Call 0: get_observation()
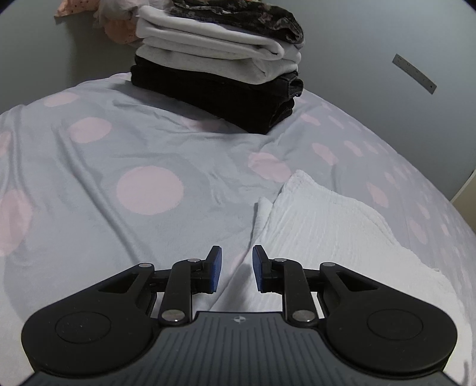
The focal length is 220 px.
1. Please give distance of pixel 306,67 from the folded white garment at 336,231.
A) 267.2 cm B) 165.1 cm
B
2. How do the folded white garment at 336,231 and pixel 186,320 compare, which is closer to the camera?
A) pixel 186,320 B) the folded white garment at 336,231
A
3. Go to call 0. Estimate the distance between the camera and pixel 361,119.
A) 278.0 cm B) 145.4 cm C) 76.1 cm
B
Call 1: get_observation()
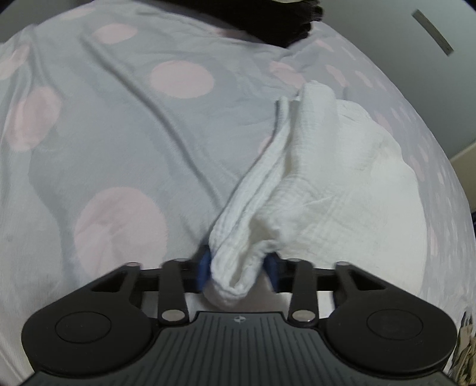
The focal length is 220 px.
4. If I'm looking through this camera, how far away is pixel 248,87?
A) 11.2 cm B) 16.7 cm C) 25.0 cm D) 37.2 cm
C
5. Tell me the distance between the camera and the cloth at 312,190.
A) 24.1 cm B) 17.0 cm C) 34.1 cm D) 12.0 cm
B
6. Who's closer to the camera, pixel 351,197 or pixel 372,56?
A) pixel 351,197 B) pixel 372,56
A
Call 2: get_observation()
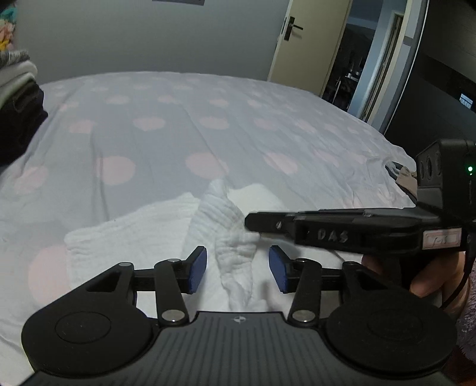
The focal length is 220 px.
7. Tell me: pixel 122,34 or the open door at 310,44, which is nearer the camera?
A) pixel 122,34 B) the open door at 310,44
A
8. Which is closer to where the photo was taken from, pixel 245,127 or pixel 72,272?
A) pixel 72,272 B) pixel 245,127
A
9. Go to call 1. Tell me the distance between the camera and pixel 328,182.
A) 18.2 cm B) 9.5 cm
A
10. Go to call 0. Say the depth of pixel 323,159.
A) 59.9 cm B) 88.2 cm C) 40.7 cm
C
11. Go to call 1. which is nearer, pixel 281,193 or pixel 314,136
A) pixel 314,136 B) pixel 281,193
B
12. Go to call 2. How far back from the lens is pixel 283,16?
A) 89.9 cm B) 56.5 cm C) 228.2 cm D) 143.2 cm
D
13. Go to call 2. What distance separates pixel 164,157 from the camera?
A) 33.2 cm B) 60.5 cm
A
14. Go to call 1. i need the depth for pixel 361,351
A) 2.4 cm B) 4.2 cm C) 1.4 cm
B
